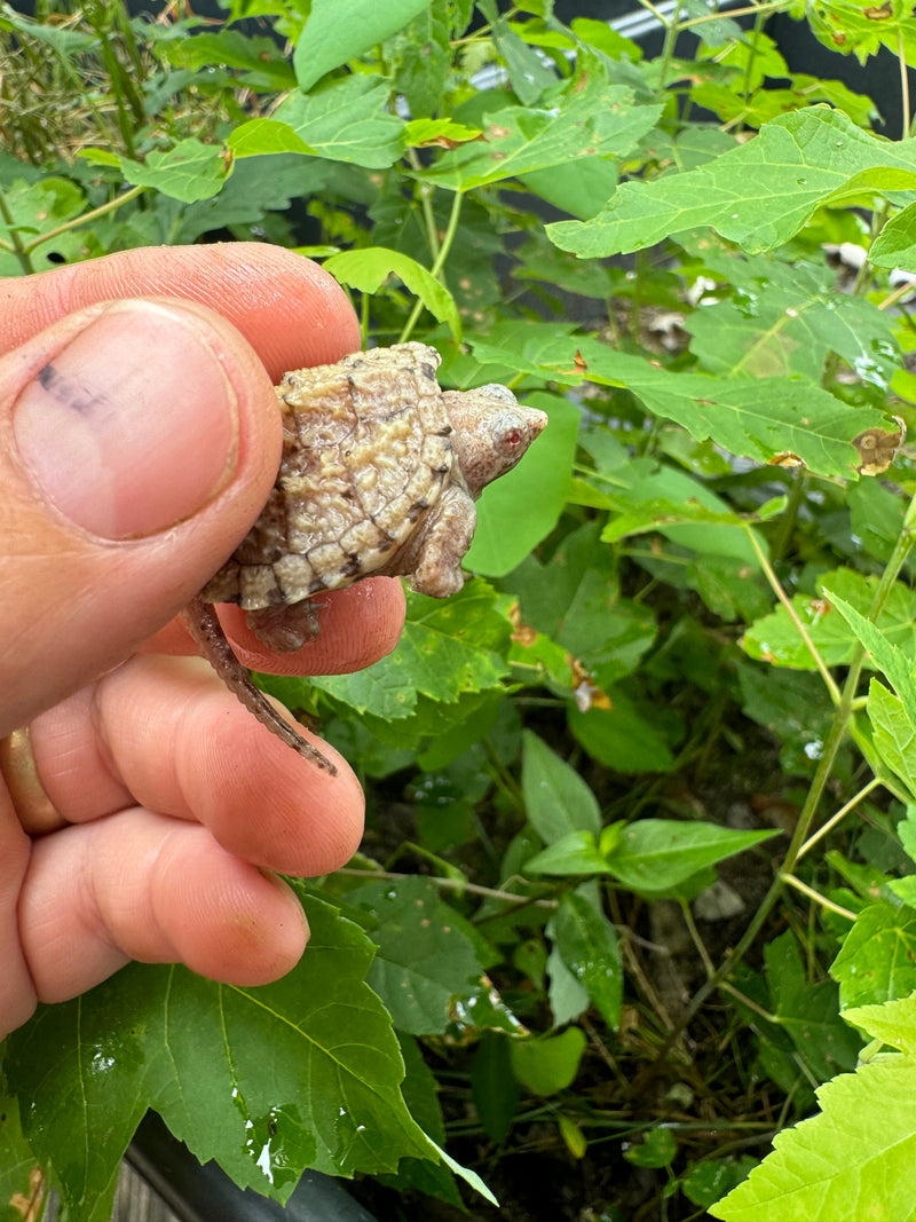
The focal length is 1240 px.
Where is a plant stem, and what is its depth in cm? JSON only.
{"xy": [792, 616], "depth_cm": 20.0}
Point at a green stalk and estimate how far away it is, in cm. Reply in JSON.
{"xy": [436, 262], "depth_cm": 21.0}
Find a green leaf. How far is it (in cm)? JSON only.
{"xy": [712, 402], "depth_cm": 18.9}
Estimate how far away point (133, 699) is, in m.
0.194
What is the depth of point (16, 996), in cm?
18.5
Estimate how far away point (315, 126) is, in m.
0.197
